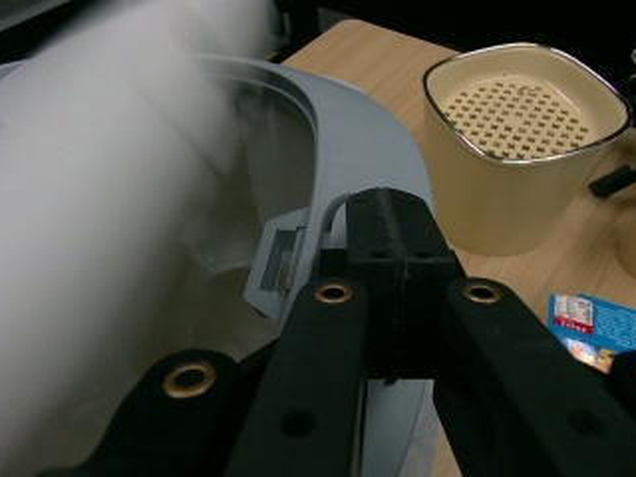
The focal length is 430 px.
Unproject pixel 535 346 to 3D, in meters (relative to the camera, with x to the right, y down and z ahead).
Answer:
(0.032, 0.016, 0.062)

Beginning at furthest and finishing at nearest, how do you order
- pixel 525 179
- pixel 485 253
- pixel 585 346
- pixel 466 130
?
pixel 485 253
pixel 466 130
pixel 525 179
pixel 585 346

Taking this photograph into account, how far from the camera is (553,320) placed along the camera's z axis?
0.292m

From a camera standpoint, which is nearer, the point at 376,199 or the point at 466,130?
the point at 376,199

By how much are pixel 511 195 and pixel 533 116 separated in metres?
0.088

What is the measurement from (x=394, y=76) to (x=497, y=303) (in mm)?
563

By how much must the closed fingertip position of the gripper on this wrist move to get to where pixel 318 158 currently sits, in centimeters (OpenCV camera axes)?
(-1.8, -2.5, 1.3)

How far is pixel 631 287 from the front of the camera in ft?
1.187

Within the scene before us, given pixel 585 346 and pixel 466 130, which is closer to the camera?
pixel 585 346

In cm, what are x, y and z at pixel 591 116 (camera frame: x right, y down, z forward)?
(22.8, -10.2, 34.0)

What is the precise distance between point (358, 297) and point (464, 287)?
21 mm

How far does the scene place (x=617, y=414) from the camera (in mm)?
48

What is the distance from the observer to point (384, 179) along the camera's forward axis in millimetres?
122

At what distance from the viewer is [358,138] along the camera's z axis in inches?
5.33

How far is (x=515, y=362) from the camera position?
58 mm

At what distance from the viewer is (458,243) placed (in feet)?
1.314

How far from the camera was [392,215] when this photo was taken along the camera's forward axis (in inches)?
3.95

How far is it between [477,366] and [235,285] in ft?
0.649

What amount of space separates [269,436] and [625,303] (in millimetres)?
411

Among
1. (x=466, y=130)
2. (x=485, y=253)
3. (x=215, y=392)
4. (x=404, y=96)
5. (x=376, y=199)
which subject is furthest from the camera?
(x=404, y=96)

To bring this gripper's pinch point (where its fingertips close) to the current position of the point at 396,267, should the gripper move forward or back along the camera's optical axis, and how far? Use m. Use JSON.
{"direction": "back", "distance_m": 0.028}

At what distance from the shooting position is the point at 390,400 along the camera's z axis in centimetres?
9.4

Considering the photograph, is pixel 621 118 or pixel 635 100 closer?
pixel 621 118

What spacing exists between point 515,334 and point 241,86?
0.159 metres

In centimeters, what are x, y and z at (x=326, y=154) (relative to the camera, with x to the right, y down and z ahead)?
(0.3, -2.5, 12.6)

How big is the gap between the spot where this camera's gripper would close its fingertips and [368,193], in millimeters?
15

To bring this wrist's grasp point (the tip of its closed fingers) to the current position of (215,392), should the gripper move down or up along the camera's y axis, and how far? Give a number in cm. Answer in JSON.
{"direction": "down", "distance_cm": 1.9}
